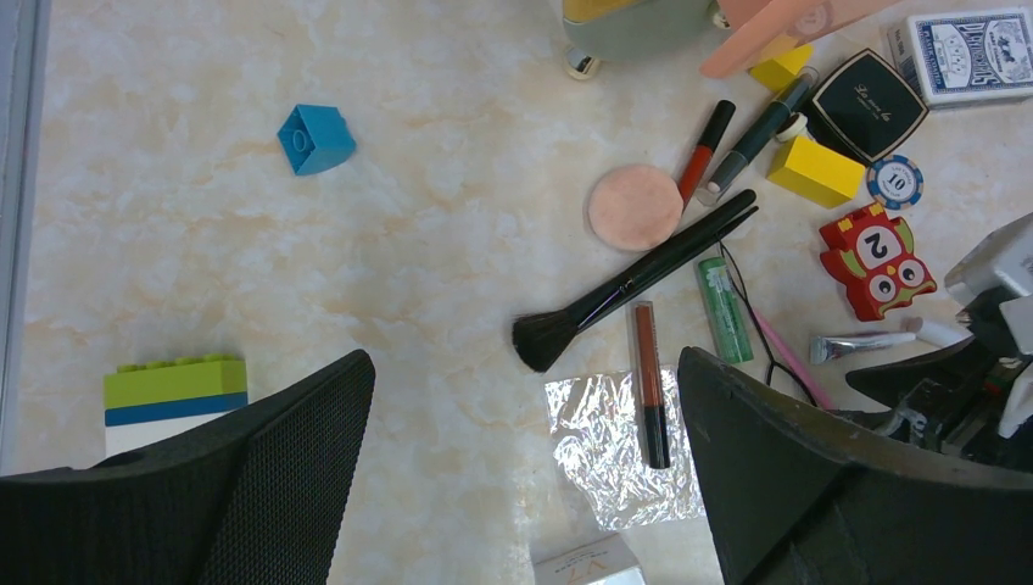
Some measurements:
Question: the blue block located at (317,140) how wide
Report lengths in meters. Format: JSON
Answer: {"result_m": 0.043}

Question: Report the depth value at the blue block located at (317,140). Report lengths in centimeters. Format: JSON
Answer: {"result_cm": 31.4}

